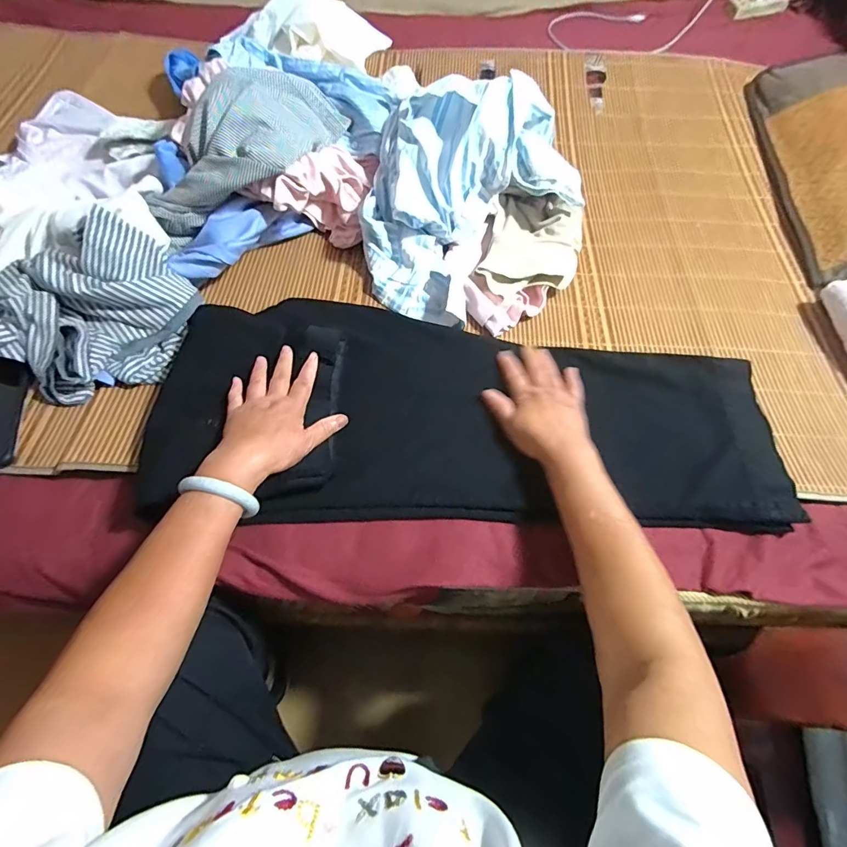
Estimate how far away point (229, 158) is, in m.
0.584
